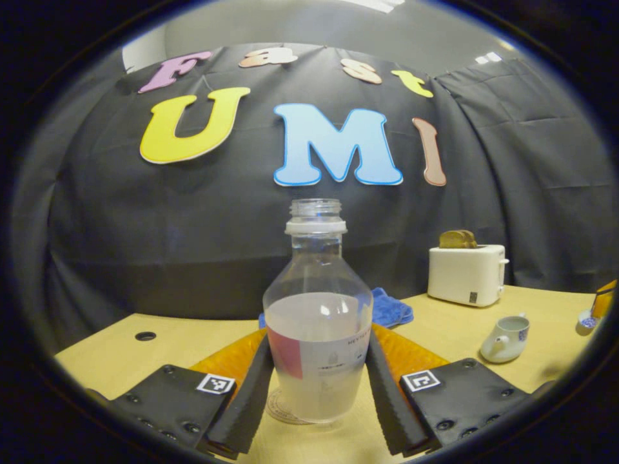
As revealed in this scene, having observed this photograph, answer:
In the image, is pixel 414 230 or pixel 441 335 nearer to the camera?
pixel 441 335

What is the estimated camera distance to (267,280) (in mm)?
505

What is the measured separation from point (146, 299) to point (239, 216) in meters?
0.411

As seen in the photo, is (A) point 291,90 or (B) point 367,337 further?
(A) point 291,90

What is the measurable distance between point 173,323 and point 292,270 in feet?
1.886

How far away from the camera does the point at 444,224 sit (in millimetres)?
649

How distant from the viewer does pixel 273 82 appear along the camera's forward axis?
55.1 centimetres

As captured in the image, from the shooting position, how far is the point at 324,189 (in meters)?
0.548

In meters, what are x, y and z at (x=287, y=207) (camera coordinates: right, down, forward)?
(-0.057, -0.073, 0.525)

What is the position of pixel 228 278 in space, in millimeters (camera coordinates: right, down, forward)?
(-207, 134, 485)

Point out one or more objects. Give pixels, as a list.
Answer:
- coaster [280,411]

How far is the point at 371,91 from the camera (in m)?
0.637

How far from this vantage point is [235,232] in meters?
0.493

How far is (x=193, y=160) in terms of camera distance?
1.571 ft

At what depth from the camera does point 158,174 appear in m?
0.452

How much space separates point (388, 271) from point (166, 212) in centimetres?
66.6

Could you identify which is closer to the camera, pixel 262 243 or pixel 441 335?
pixel 441 335

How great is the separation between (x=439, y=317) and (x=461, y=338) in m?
0.129
